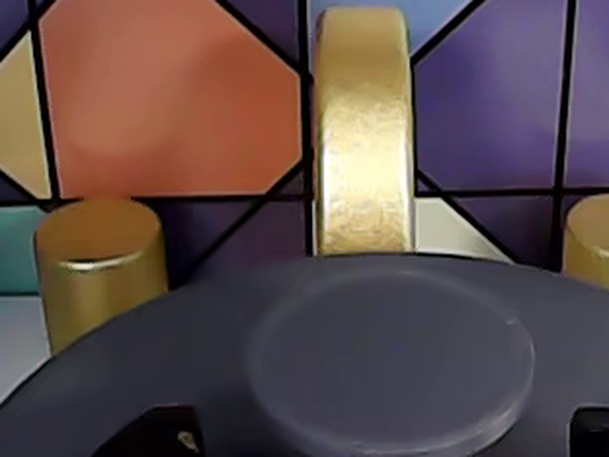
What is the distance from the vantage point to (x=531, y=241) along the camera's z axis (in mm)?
291

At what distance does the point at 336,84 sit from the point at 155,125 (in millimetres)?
86

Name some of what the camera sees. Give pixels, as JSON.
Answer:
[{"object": "lid", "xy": [373, 375]}]

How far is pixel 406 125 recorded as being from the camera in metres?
0.197

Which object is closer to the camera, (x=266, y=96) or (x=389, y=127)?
(x=389, y=127)

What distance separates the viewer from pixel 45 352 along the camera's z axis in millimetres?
282

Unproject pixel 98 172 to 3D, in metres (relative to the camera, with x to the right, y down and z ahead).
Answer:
(-0.045, -0.012, 0.284)

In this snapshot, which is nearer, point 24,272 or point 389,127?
point 389,127

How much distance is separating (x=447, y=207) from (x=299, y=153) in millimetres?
36

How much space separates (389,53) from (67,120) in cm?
9.9

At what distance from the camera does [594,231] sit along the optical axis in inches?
10.18

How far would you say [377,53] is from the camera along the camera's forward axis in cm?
20.2

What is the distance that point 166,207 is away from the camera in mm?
288

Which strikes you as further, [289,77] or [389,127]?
[289,77]

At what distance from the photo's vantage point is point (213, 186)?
0.285 meters

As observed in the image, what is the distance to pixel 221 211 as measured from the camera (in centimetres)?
28.8

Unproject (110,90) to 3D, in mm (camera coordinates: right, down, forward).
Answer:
(-41, -29, 273)

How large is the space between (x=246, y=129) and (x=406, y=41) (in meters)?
0.076
